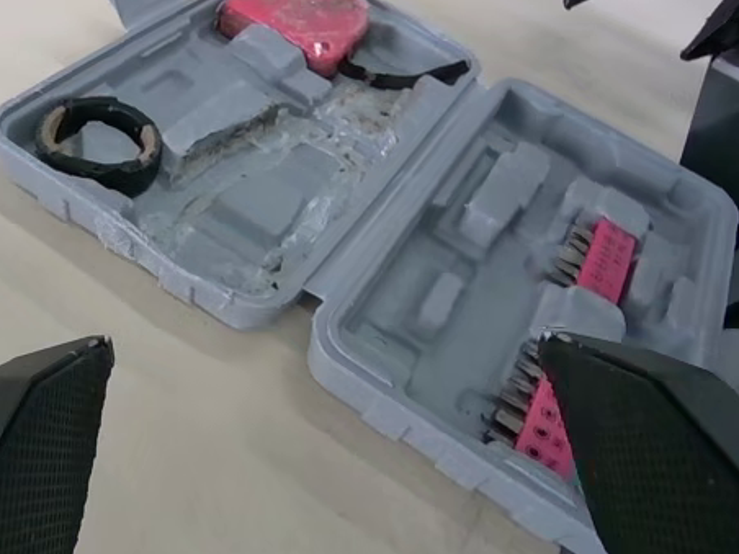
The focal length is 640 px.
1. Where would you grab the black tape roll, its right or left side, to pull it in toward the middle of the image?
Right.
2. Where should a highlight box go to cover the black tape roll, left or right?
Left.
